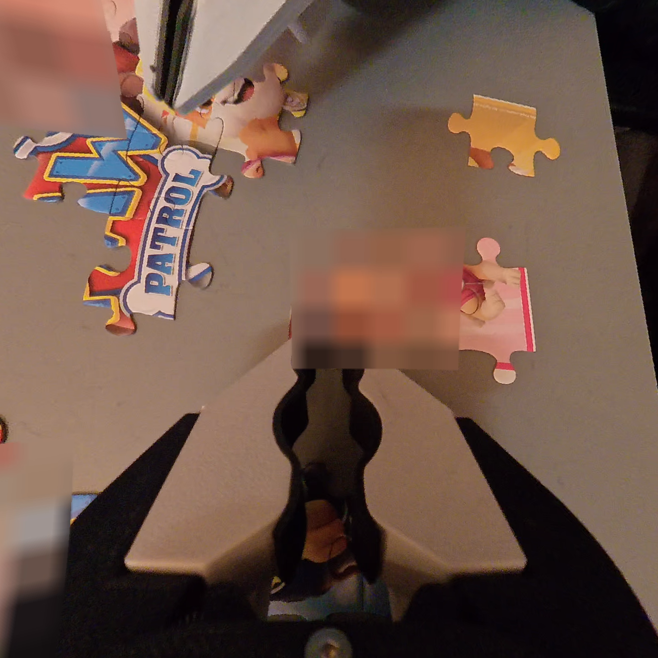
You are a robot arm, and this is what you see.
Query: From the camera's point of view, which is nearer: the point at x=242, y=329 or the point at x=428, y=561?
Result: point at x=428, y=561
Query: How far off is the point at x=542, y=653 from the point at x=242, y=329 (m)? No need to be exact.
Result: 0.13
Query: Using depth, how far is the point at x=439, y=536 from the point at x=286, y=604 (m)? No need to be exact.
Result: 0.09
